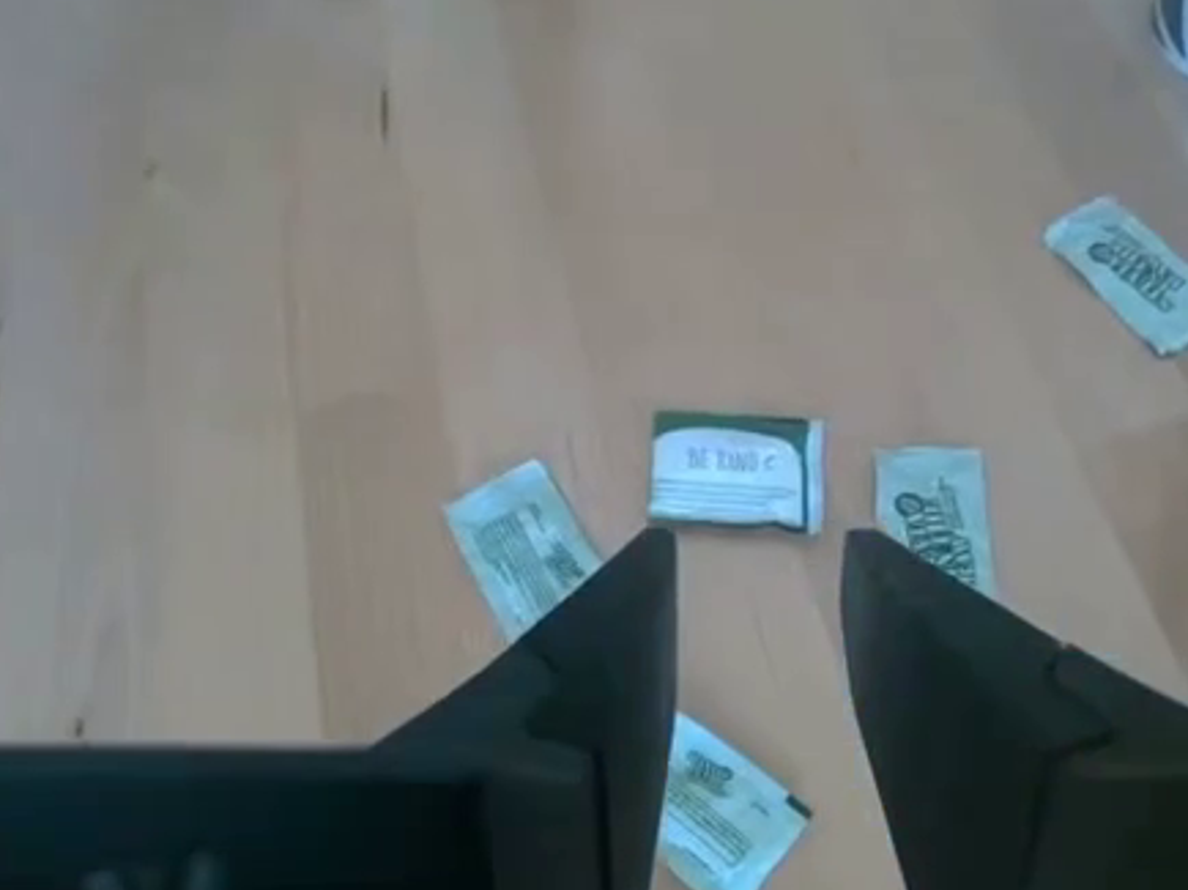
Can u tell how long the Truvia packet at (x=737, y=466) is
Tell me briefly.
Estimated 5 cm.
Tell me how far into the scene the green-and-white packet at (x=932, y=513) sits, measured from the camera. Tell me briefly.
27 cm or so.
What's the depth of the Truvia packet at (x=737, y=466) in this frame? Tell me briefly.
That's 27 cm.
